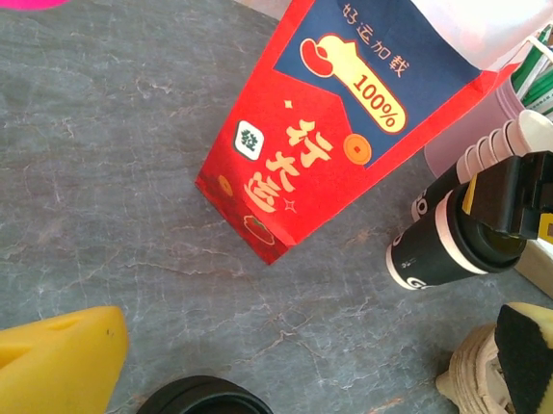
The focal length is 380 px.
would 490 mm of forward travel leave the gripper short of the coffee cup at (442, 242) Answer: No.
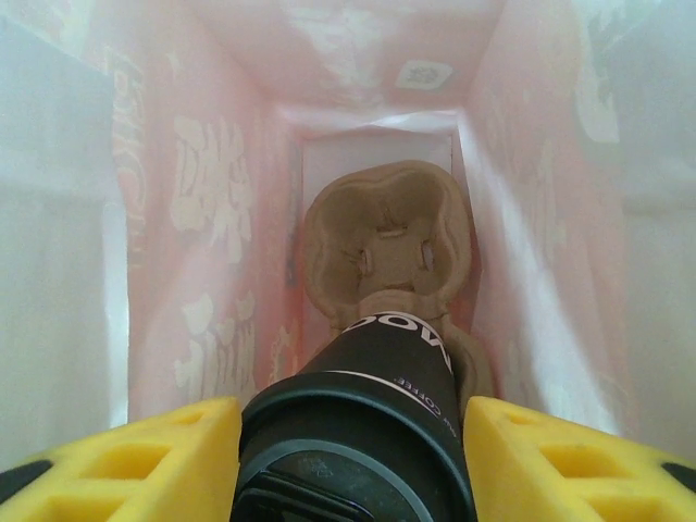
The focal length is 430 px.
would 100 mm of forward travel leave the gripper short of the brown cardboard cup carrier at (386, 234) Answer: Yes.
